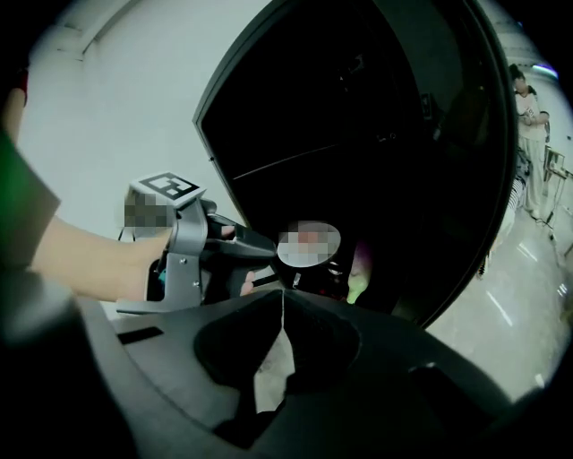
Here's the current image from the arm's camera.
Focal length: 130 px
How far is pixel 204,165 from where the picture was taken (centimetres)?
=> 64.5 cm.
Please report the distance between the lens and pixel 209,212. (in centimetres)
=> 14.1 cm.
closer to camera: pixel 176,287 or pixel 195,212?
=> Pixel 176,287.
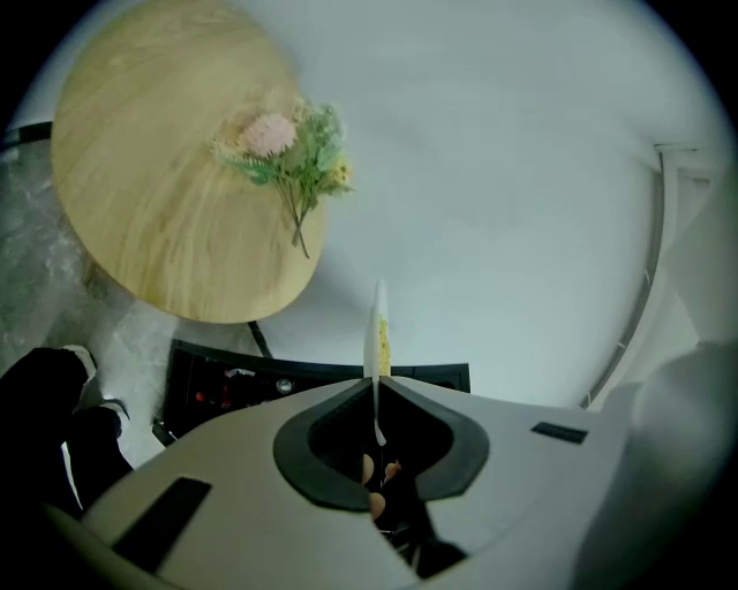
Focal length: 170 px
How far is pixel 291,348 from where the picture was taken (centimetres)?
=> 90.9 cm.
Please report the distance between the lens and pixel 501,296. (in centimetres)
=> 66.0 cm.
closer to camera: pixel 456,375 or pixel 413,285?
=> Pixel 456,375.
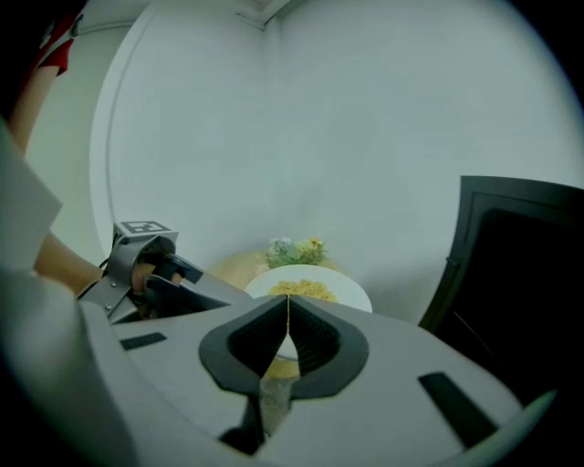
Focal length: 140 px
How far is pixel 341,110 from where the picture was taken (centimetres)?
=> 52.7 cm.
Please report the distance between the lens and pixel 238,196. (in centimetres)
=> 74.7 cm.
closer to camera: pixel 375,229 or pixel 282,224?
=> Pixel 375,229.
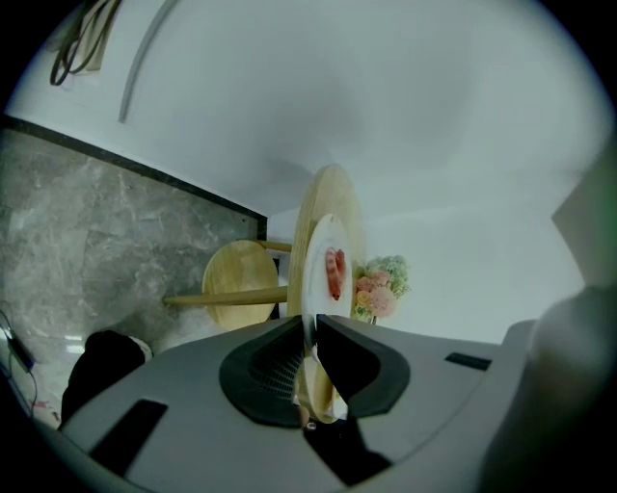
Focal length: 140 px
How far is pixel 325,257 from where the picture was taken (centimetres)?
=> 13.9 cm.
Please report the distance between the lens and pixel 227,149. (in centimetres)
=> 38.0 cm.
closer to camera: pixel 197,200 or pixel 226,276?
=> Pixel 226,276.
